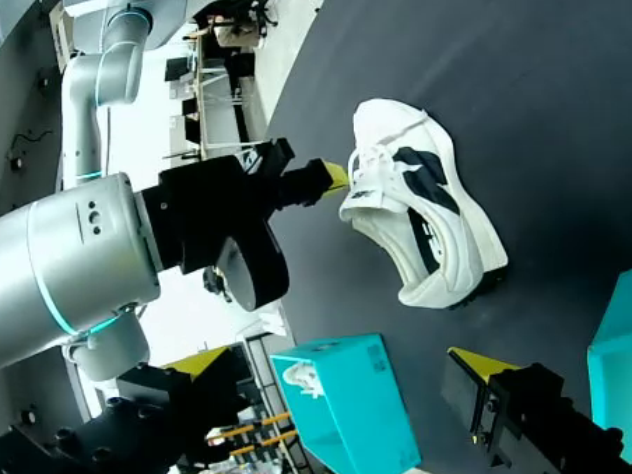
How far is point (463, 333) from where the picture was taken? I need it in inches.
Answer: Roughly 13.3 in.
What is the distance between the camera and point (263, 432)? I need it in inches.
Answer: Roughly 90.8 in from the viewpoint.
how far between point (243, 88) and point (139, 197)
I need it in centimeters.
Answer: 459.7 cm
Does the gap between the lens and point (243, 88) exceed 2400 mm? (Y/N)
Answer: Y
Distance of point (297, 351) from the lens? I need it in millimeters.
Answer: The depth is 638 mm.
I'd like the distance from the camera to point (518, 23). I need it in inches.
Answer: It's 7.4 in away.
